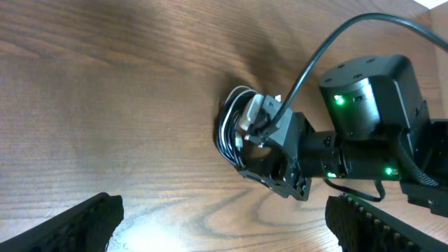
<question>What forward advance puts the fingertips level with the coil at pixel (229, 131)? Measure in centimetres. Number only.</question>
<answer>22.1</answer>
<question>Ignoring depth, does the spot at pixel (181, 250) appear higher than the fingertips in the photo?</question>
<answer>no</answer>
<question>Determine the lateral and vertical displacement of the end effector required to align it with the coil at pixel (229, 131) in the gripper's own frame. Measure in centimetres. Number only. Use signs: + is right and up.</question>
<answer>0.5, -7.9</answer>
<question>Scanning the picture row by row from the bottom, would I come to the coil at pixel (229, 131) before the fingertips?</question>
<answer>no</answer>
